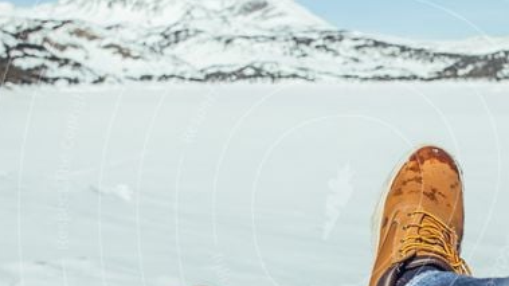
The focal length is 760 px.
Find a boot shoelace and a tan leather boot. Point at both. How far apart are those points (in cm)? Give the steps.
Boot shoelace: at (433, 241), depth ≈ 82.1 cm
Tan leather boot: at (407, 249), depth ≈ 78.8 cm
Gap in the image plane ≈ 3.2 cm
Depth gap = 82.1 - 78.8 = 3.3 cm
Straight-line distance = sqrt(gap in the image plane^2 + depth gap^2) = sqrt(3.2^2 + 3.3^2) = 4.6 cm
